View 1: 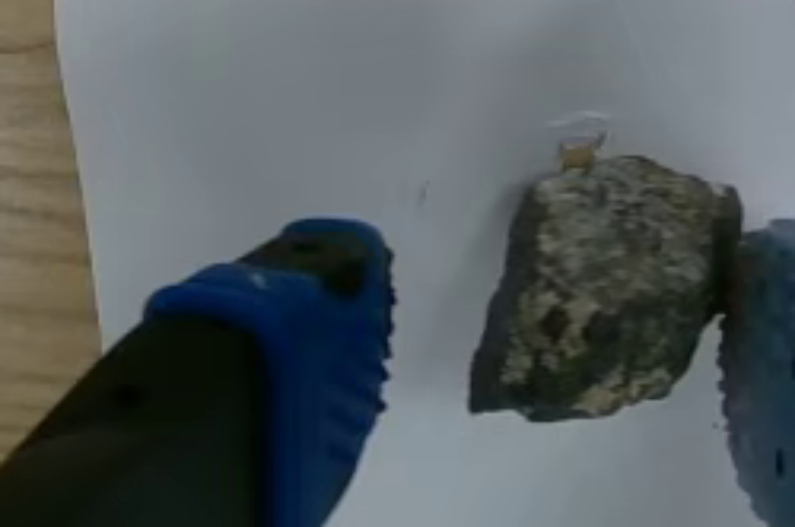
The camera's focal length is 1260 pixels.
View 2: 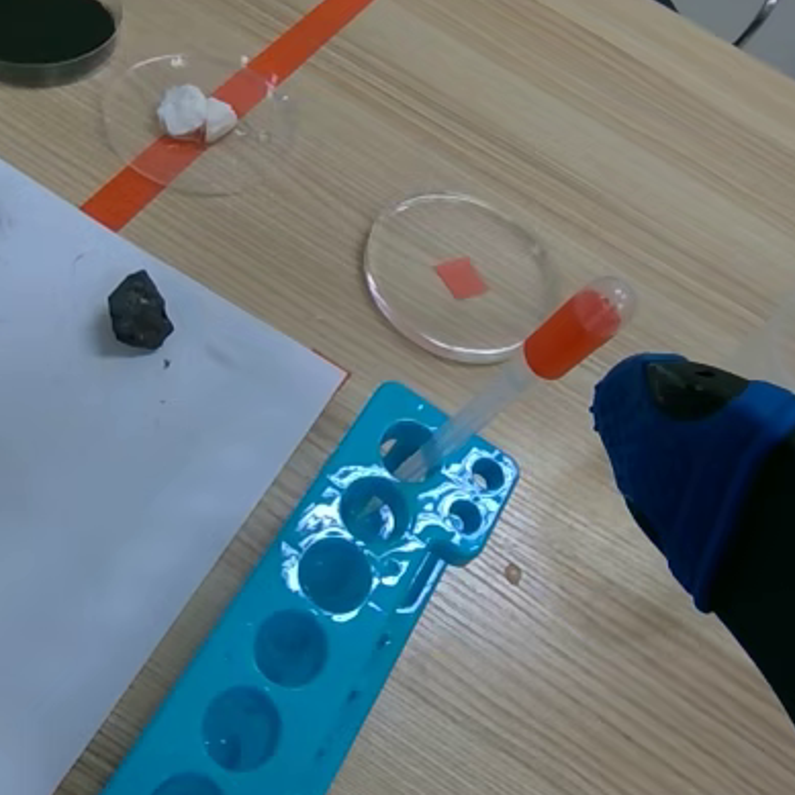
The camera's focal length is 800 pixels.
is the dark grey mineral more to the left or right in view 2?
Left.
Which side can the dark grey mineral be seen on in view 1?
Right.
